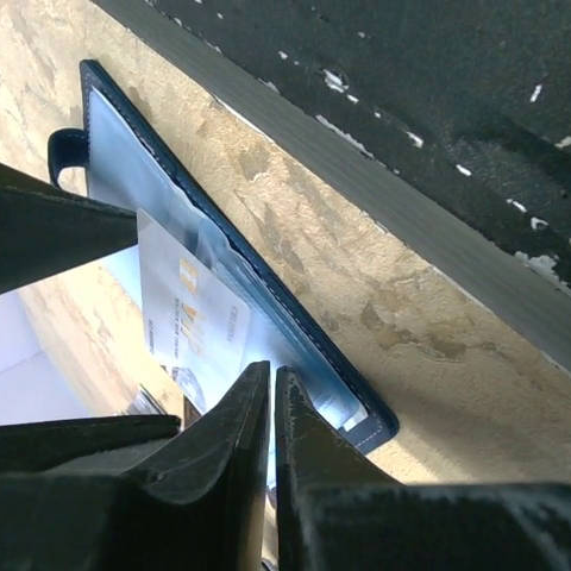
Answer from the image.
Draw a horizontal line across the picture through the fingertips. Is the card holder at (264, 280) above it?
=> Yes.
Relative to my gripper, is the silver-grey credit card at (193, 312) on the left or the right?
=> Going by the photo, left.
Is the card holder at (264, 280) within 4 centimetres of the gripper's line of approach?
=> Yes
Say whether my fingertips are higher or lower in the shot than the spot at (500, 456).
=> The fingertips are higher in the shot.
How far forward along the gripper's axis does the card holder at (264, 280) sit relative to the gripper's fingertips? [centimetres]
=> Roughly 1.9 centimetres.
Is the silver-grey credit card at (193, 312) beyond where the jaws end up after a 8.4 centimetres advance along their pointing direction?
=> No
